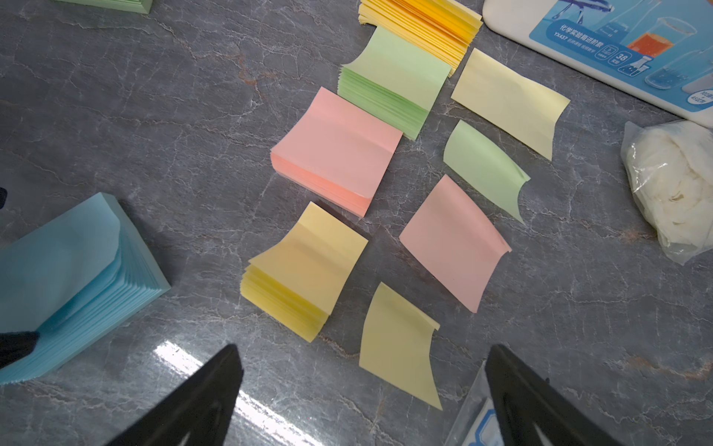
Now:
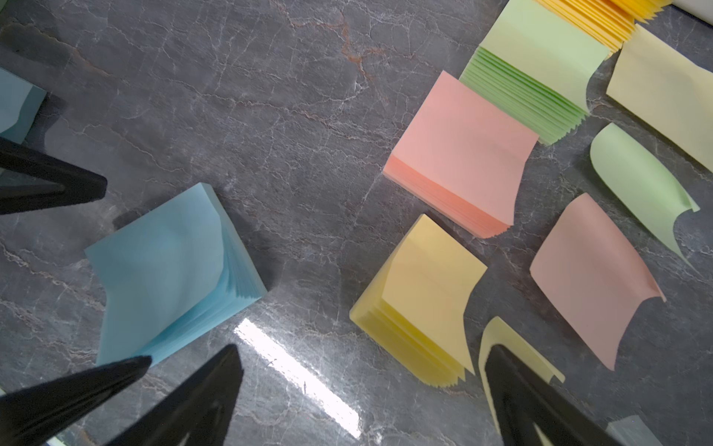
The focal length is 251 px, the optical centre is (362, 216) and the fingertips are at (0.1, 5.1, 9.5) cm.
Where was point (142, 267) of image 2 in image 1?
[32, 269]
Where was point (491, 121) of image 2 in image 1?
[364, 124]
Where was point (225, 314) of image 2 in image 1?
[125, 310]
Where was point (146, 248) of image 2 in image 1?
[40, 253]
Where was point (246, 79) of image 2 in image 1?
[150, 102]
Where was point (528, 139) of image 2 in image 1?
[394, 136]
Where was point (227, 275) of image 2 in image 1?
[117, 264]
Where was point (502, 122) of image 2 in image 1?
[373, 124]
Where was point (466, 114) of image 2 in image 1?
[343, 119]
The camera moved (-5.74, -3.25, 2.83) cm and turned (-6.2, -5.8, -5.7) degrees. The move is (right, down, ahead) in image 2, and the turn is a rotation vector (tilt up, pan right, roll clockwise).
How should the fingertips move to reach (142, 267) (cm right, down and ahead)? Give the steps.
Match in image 1: (32, 269)
Lens distortion: small
Corrected for the turn = (32, 269) rotated by (6.2, 5.8, 5.7) degrees = (94, 209)
Shift in y = 209 - 267 = -58 px
Pixels from centre = 209 - 216 = -7 px
Depth = (focal length × move down - pixels from centre × move ahead) / shift = (251 × (-3.25) - (-7) × 2.83) / (-58) = (-815.75 - (-19.81)) / (-58) = -795.94 / (-58) = 13.7 cm
Right of the camera ≈ -12.0 cm
Down from the camera ≈ 2.6 cm
From the fingertips = (right, down, depth) - fingertips = (-12.0, 2.6, 13.7) - (0.1, 5.1, 9.5) = (-12.1, -2.5, 4.2) cm
Between the fingers? no
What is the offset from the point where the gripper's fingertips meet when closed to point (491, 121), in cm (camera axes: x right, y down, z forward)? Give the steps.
Match in image 1: (364, 124)
Lens distortion: small
Corrected for the turn = (364, 124) rotated by (6.2, 5.8, 5.7) degrees = (401, 93)
Shift in x = 401 - 491 = -90 px
Pixels from centre = 401 - 362 = 39 px
Depth = (focal length × move right - pixels from centre × move ahead) / shift = (251 × (-5.74) - 39 × 2.83) / (-90) = (-1440.74 - 110.37) / (-90) = -1551.11 / (-90) = 17.2 cm
Right of the camera ≈ 8.8 cm
Down from the camera ≈ -6.1 cm
From the fingertips = (right, down, depth) - fingertips = (8.8, -6.1, 17.2) - (0.1, 5.1, 9.5) = (8.7, -11.2, 7.7) cm
Between the fingers? no
